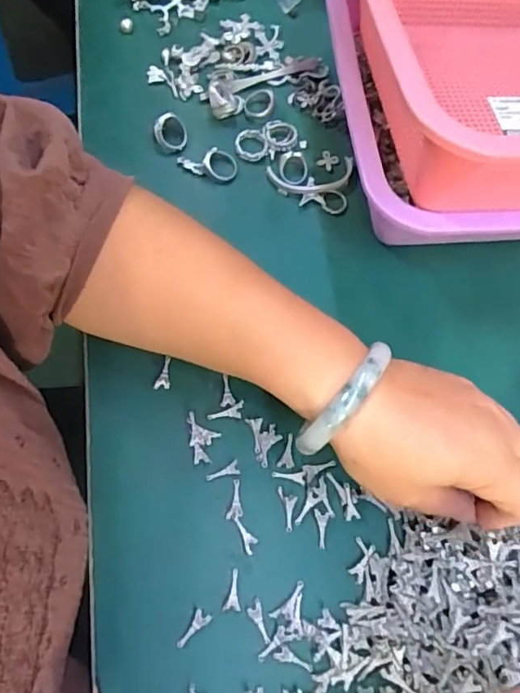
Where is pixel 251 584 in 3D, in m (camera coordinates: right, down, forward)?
(-0.005, 0.129, 0.305)

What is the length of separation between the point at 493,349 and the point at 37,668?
0.32m

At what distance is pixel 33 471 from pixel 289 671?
170 mm

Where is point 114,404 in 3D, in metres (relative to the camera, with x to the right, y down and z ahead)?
(-0.088, 0.033, 0.325)

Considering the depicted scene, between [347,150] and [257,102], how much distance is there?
0.254ft

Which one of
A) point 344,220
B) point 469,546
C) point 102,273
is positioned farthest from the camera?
point 344,220

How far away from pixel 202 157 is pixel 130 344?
0.496 feet

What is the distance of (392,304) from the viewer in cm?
37.6

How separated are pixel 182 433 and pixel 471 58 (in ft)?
1.15

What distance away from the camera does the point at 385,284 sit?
0.38 metres

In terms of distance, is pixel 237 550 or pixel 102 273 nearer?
pixel 102 273

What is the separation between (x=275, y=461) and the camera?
0.33m

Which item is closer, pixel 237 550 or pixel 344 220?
pixel 237 550

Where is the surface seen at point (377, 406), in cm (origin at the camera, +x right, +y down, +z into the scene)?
(5.3, 2.6, 24.8)

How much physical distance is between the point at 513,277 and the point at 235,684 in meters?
0.31

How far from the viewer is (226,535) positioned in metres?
0.31

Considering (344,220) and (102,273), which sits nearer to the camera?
(102,273)

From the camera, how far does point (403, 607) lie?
303 millimetres

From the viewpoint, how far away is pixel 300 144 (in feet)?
1.29

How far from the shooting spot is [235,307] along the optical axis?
0.27m

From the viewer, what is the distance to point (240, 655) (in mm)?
295

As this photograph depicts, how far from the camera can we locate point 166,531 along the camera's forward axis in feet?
1.02

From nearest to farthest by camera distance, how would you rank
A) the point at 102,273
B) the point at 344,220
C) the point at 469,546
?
the point at 102,273, the point at 469,546, the point at 344,220
